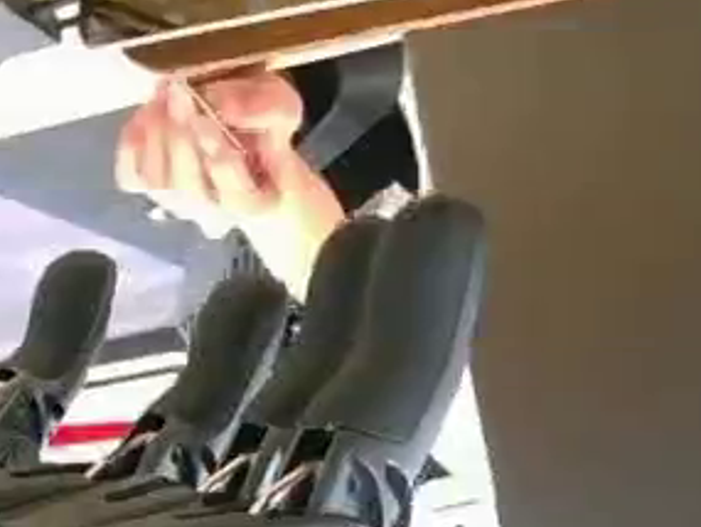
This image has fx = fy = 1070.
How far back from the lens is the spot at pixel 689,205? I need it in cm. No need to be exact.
roughly 28 cm

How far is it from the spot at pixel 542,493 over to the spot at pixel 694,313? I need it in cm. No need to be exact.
roughly 6 cm

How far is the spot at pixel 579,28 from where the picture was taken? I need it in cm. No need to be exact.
roughly 31 cm

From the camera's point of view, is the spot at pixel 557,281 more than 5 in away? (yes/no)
yes

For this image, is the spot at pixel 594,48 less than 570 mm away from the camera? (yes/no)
yes

